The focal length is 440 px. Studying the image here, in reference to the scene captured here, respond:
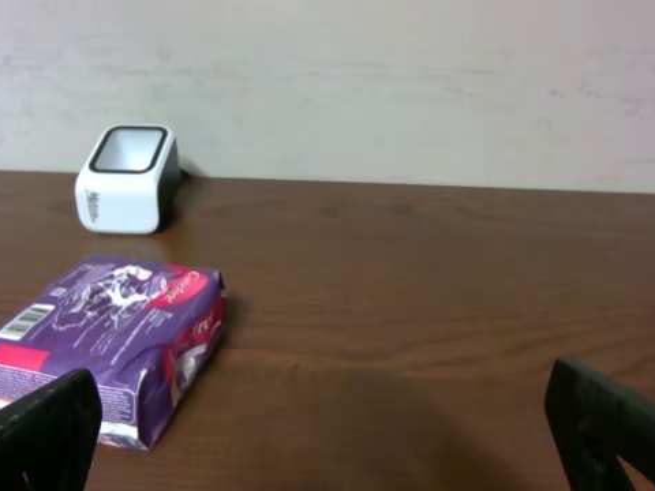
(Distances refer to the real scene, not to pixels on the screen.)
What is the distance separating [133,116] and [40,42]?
0.13 m

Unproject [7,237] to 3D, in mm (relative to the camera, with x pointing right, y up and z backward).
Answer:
(-342, 8, -459)

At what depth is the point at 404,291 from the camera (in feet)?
1.33

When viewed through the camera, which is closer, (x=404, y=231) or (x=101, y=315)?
(x=101, y=315)

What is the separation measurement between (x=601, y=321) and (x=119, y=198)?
0.46 meters

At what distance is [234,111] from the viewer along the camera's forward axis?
1.838 feet

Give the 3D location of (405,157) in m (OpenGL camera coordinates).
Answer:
(0.103, 0.116, -0.589)

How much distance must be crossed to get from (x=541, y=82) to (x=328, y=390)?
457 mm

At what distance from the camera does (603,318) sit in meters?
0.38

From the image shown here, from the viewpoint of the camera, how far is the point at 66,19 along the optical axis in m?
0.51

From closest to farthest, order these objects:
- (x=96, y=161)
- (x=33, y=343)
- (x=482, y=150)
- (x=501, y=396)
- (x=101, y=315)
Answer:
(x=33, y=343)
(x=101, y=315)
(x=501, y=396)
(x=96, y=161)
(x=482, y=150)

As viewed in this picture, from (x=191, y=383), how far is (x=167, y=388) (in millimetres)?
41

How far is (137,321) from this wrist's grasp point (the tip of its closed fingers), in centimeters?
21.3

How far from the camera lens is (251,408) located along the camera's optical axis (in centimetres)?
28.9

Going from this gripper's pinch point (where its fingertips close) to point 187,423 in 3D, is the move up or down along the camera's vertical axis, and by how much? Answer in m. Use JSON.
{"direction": "down", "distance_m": 0.078}

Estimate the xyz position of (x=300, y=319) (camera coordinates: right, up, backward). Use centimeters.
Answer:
(-2.2, -6.2, -36.7)

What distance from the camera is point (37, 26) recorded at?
1.676ft

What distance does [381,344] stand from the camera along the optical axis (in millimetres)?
345

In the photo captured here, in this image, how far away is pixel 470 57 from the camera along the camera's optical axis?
1.721 ft

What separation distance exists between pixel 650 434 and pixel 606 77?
1.933 feet

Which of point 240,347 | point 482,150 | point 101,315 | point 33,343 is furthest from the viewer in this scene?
point 482,150

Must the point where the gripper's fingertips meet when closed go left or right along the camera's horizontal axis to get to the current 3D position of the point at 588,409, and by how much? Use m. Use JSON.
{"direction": "right", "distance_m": 0.052}

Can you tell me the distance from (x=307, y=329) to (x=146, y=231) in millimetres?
226

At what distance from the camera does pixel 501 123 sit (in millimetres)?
564

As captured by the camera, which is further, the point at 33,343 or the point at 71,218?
the point at 71,218

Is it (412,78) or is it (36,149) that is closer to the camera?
(412,78)

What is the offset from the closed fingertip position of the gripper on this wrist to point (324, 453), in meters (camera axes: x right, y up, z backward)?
(0.001, -0.090, -0.169)
